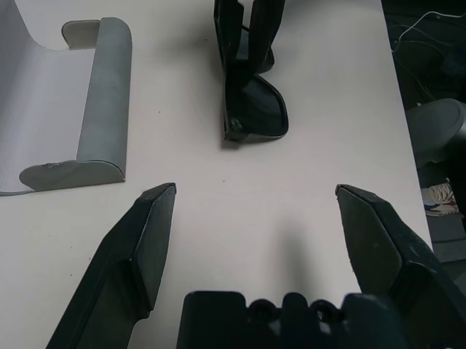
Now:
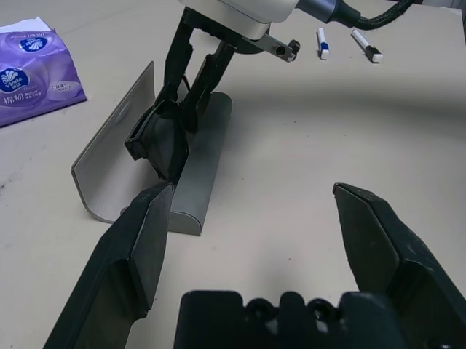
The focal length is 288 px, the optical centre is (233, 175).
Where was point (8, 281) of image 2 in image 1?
out of view
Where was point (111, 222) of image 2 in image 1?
[15, 193]
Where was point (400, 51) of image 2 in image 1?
out of view
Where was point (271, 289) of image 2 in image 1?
[210, 214]
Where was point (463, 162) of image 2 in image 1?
[373, 51]
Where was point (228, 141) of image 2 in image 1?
[135, 73]
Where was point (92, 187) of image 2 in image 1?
out of view
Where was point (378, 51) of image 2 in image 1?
out of view
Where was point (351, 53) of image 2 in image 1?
out of view
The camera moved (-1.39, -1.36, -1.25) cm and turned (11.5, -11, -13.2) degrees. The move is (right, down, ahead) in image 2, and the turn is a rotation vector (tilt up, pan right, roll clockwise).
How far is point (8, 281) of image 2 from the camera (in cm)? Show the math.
In image 1: out of view, so can't triangulate
Estimated depth ≈ 17.6 cm
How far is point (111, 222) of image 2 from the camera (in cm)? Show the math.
In image 1: (15, 193)
Lens distortion: small
Without the rotation = (15, 193) rotated by (-11.5, 11, 13.2) degrees = (84, 207)
Shift in x = 84 - 111 = -27 px
Pixels from centre = 84 - 233 = -149 px
Depth = (focal length * move right - pixels from centre * move ahead) / shift = (288 * (-1.39) - (-149) * (-1.25)) / (-27) = (-400.32 - 186.25) / (-27) = -586.57 / (-27) = 21.7 cm
